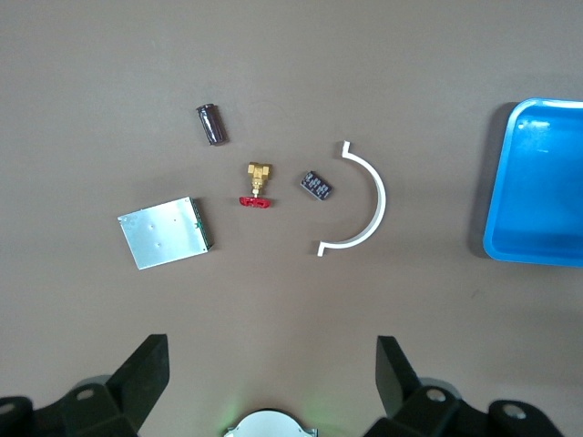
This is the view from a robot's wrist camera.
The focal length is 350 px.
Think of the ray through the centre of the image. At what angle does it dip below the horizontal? approx. 77 deg
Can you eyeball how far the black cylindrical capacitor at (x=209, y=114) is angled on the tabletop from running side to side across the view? approx. 71 deg
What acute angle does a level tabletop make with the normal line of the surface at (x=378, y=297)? approx. 90 deg
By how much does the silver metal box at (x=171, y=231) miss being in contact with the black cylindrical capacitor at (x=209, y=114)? approx. 9.3 centimeters
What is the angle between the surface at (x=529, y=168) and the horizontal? approx. 0 deg
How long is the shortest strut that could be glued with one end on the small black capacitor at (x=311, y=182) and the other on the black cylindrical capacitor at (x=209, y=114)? approx. 13.9 centimeters
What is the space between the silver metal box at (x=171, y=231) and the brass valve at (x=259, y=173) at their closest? approx. 9.4 centimeters
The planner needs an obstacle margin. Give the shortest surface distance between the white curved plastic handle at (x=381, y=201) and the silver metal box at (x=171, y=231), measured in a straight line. approx. 18.4 centimeters
